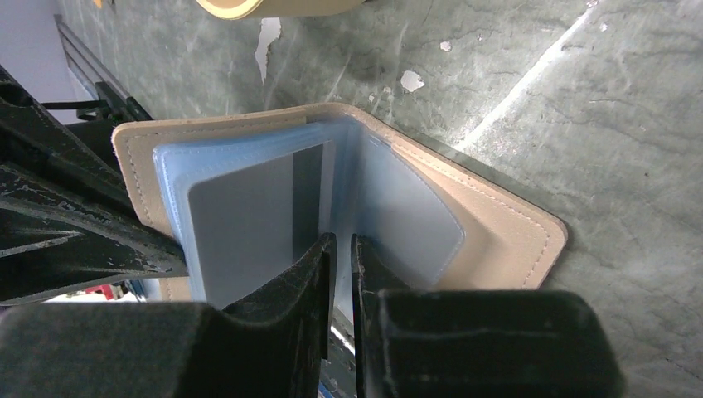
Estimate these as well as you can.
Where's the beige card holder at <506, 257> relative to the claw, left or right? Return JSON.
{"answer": "right"}

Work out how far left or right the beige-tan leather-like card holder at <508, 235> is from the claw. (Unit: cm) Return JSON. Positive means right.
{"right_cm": 5}

